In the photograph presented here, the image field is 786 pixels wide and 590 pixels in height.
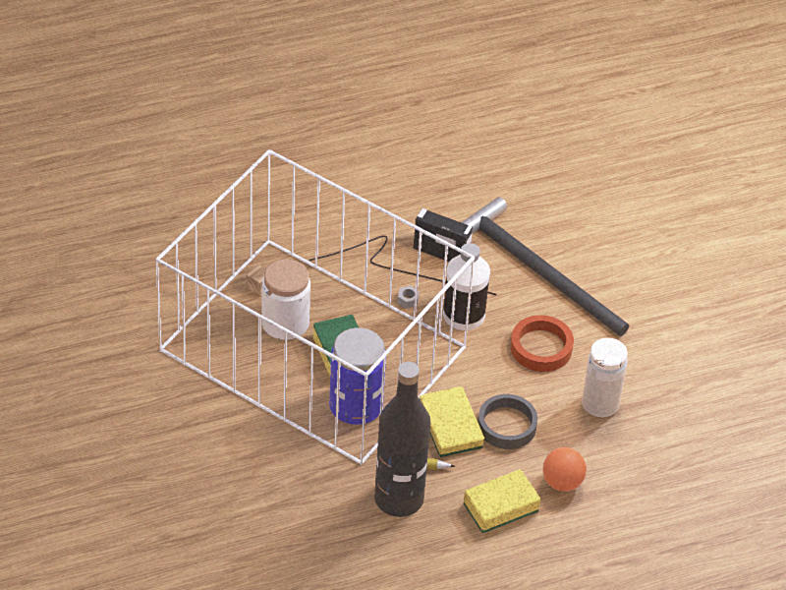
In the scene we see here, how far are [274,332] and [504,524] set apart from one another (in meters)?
0.506

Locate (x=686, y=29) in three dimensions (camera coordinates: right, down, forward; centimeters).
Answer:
(53.3, -48.1, 453.4)

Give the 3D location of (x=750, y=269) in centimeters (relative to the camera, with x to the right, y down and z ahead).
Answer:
(59.3, -4.2, 414.4)

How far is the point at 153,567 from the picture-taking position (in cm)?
369.0

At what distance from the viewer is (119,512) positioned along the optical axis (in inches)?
147.82

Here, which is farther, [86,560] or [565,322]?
[565,322]

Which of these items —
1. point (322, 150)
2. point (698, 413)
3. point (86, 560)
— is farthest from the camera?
point (322, 150)

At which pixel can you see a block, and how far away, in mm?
(255, 279), 4040 mm

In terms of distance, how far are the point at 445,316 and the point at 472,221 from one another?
204mm

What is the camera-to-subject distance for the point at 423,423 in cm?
363.8

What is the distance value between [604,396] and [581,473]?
15.2 cm

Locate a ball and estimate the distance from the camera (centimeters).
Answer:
(564,469), 377.1 centimeters

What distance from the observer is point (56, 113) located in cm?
431.9

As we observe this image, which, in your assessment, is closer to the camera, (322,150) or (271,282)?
(271,282)

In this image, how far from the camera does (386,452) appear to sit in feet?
12.044

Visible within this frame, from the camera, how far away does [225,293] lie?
4.058m

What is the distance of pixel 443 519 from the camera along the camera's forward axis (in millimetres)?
3773

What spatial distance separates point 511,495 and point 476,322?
1.193 feet

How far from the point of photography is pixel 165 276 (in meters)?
4.077
